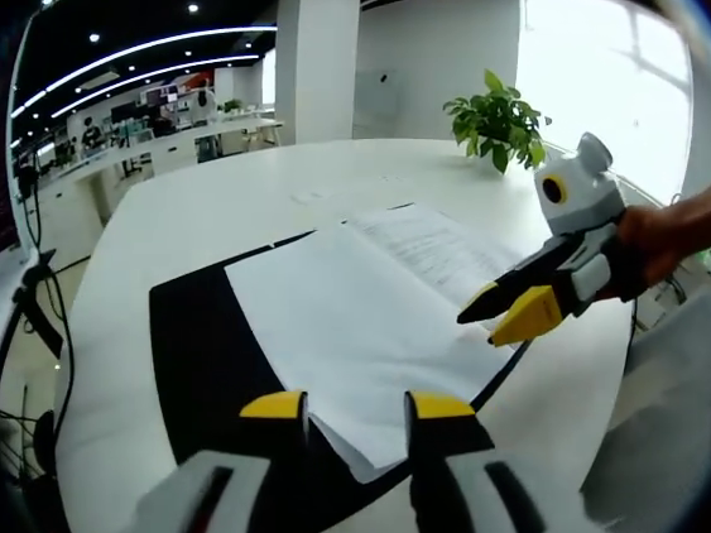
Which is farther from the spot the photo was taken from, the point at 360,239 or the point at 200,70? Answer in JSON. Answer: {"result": "point at 200,70"}
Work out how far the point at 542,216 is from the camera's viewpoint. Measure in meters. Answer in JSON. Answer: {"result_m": 0.542}
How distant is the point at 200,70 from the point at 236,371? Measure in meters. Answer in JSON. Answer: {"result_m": 7.807}
